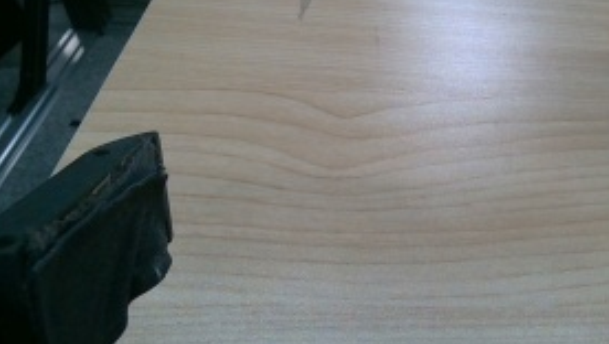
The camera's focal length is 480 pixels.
the surface at (343, 287) depth (from camera): 12.5 centimeters
the surface at (356, 184) depth from viewpoint: 14.7 centimeters
range the surface at (356, 184) to the surface at (592, 276): 7.1 centimeters
the surface at (466, 252) depth (from camera): 13.1 centimeters
the surface at (592, 276) depth estimate: 12.5 centimeters
true distance the surface at (528, 298) to the surface at (466, 252): 1.9 centimeters
the surface at (407, 243) distance to camera: 13.3 centimeters
